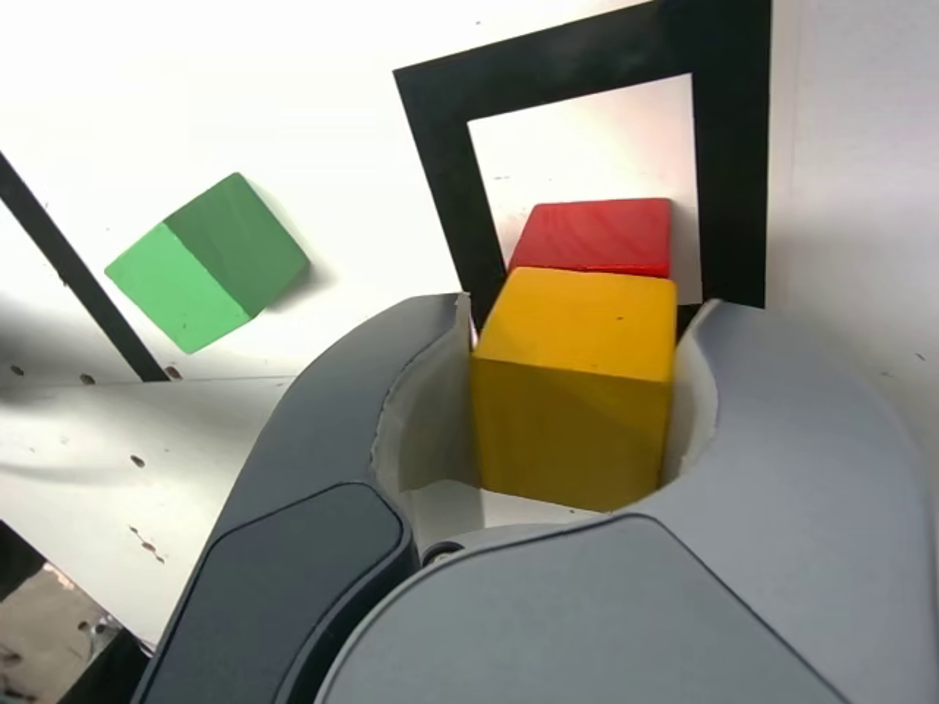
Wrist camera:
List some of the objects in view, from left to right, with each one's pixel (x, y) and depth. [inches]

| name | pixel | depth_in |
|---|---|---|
| green cube | [206, 270] | 7.0 |
| red cube | [624, 236] | 6.0 |

